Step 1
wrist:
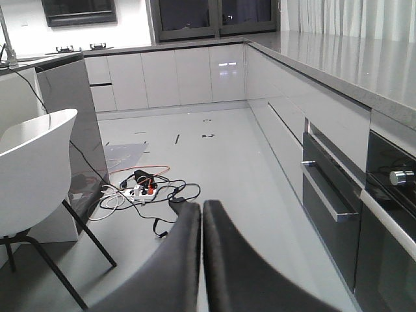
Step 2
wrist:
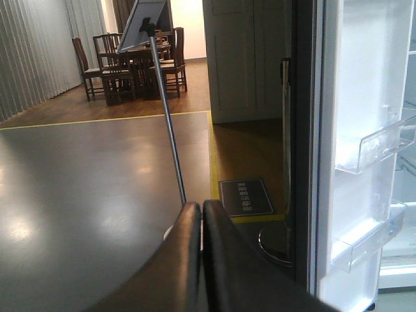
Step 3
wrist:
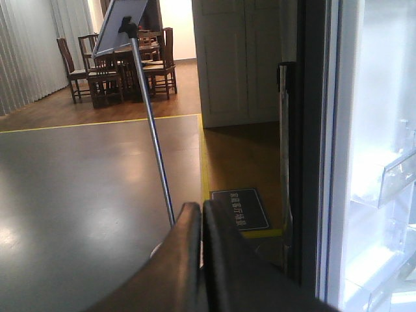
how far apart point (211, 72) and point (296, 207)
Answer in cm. 261 cm
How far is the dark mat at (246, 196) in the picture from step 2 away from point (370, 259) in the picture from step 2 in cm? 101 cm
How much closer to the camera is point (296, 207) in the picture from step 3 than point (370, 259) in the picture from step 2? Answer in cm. 34 cm
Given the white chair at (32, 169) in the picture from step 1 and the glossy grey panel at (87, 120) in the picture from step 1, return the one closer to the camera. the white chair
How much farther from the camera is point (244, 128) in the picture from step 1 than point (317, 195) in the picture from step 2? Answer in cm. 239 cm
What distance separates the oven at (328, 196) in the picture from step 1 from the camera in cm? 116 cm
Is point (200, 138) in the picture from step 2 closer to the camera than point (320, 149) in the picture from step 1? no
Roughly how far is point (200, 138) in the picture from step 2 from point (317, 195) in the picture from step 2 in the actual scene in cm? 236 cm
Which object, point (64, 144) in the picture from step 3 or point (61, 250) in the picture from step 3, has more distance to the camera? point (64, 144) in the picture from step 3
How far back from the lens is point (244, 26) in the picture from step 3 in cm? 301 cm
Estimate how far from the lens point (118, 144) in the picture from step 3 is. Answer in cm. 316 cm
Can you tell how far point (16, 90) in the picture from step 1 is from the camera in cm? 123 cm
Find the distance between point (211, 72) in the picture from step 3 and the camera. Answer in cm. 316 cm
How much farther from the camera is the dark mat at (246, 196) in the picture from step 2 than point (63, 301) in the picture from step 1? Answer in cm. 68 cm
